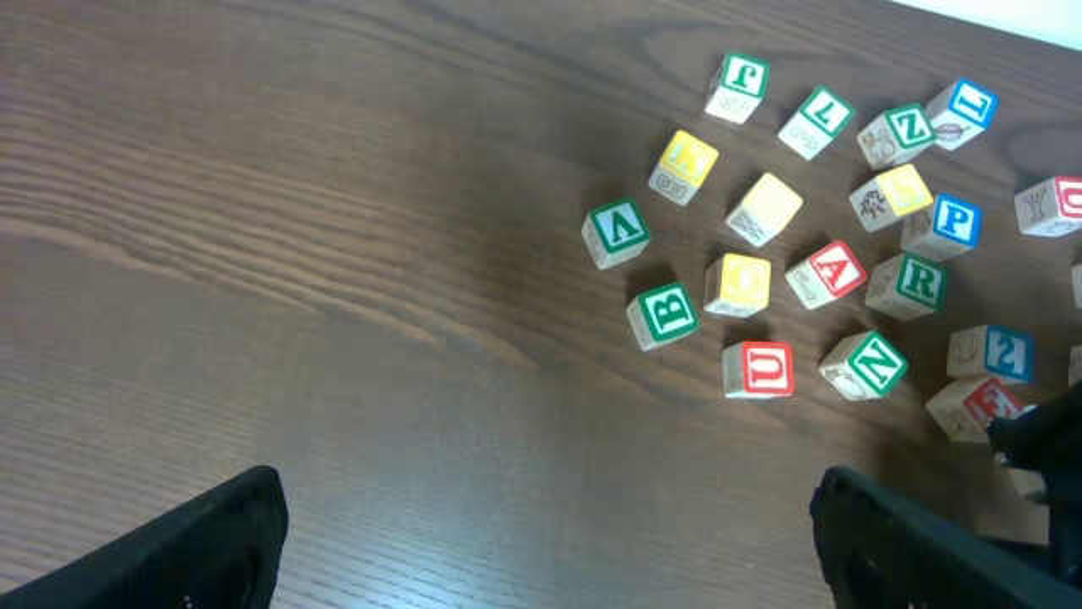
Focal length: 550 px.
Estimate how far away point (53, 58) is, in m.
0.36
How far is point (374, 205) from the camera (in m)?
0.35
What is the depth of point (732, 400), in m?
0.34
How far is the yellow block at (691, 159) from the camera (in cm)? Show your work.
Real size ≈ 3.0 cm
Edge pixels: (668, 145), (708, 170)
Apparent size = √((708 − 668)² + (170 − 145)²) = 47 px
Distance from the camera = focal length × real size ÷ apparent size = 550 × 3.0 ÷ 47 = 35.1 cm
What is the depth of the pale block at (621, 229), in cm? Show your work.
Real size ≈ 3.8 cm
Edge pixels: (587, 246), (643, 219)
Apparent size = √((643 − 587)² + (246 − 219)²) = 62 px
Distance from the camera = focal length × real size ÷ apparent size = 550 × 3.8 ÷ 62 = 33.7 cm
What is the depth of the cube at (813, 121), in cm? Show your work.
Real size ≈ 3.0 cm
Edge pixels: (800, 109), (834, 139)
Apparent size = √((834 − 800)² + (139 − 109)²) = 45 px
Distance from the camera = focal length × real size ÷ apparent size = 550 × 3.0 ÷ 45 = 36.7 cm
